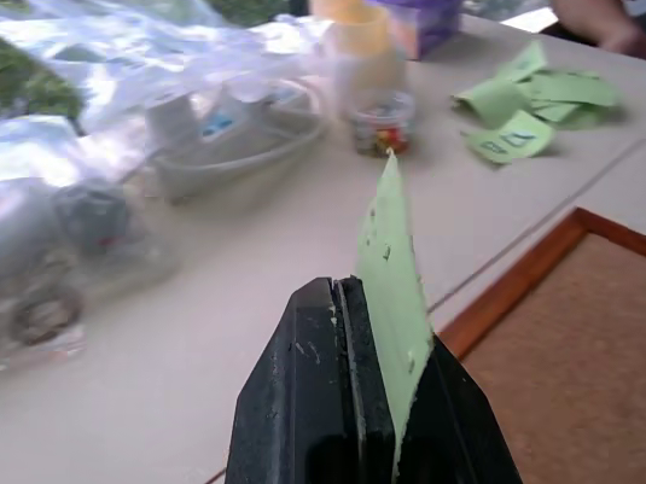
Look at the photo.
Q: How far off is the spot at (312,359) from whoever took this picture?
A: About 6.5 cm from the camera.
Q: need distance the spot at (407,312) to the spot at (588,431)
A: It's about 19.6 cm.
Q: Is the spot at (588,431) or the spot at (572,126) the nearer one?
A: I'd say the spot at (588,431).
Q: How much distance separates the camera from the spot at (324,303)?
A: Around 7.7 cm.
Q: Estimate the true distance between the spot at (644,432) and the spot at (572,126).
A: 32.0 cm
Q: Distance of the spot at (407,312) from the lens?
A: 6.2 cm.
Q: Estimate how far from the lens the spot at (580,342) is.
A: The spot at (580,342) sits about 24.5 cm away.
